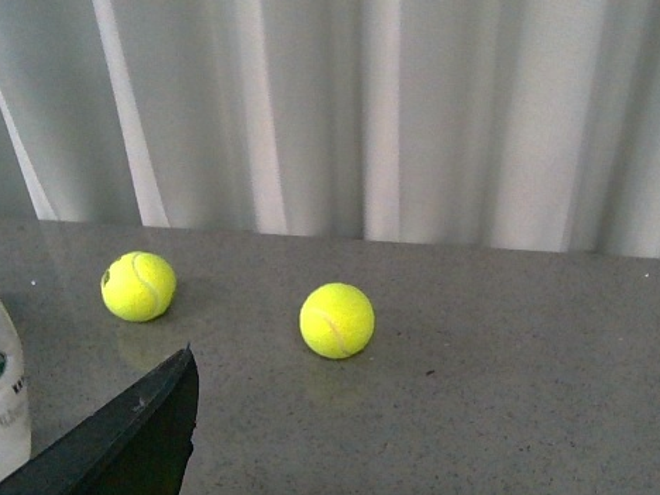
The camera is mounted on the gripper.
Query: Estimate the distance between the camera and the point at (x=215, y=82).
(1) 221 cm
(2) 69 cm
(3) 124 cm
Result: (2) 69 cm
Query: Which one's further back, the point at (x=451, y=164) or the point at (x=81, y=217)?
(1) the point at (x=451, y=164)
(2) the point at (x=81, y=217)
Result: (2) the point at (x=81, y=217)
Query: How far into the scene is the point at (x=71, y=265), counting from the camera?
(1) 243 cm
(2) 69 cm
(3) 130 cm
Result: (2) 69 cm
